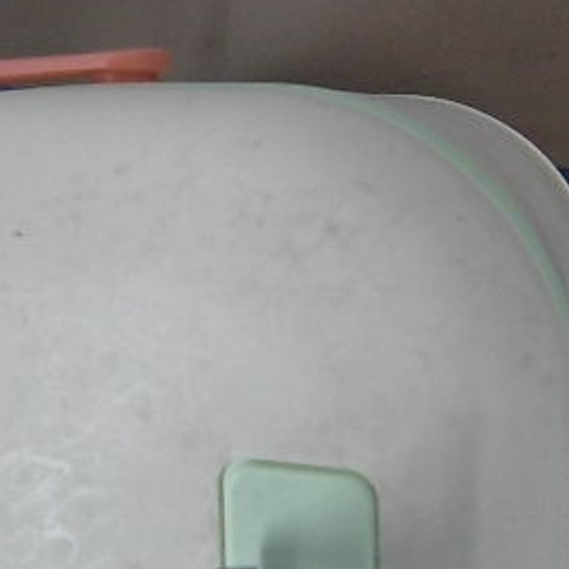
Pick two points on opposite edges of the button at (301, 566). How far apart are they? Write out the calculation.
True span ≈ 2.6 cm
Opposite edges: (223, 566), (378, 566)
Span in pixels = 378 − 223 = 155 px
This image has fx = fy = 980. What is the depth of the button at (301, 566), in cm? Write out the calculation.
Depth = focal length × true span ÷ span in pixels = 980 × 2.6 ÷ 155 = 16.4 cm
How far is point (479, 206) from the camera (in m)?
0.151
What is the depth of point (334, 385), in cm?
15.0
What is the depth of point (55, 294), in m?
0.167
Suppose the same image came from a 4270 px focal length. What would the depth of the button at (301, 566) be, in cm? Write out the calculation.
Depth = focal length × true span ÷ span in pixels = 4270 × 2.6 ÷ 155 = 71.6 cm
